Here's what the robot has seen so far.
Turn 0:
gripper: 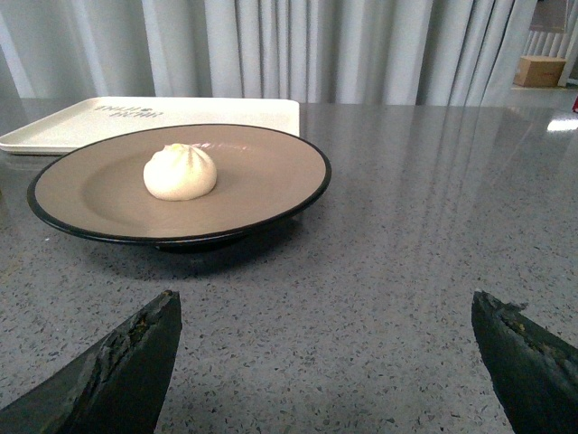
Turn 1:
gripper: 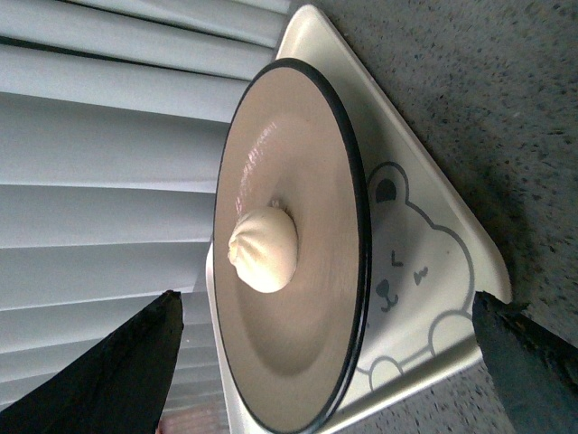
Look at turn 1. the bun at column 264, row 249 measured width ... 4.6 centimetres.
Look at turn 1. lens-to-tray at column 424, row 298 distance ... 16.5 centimetres.
